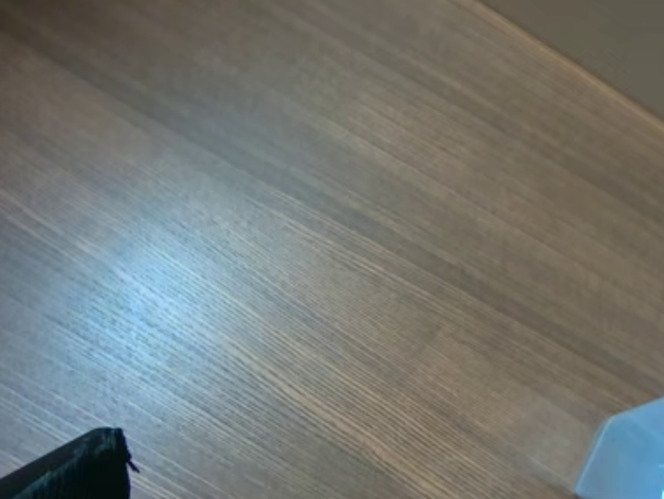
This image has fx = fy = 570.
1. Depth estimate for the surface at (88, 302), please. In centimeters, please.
38.1
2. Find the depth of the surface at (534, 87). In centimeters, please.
47.3
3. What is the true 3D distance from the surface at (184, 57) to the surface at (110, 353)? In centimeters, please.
22.7
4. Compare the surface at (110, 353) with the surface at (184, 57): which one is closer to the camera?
surface at (110, 353)
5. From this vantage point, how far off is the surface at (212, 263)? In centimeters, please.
39.6
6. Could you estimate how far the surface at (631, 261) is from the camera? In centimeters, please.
42.0
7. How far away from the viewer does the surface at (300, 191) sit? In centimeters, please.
42.1
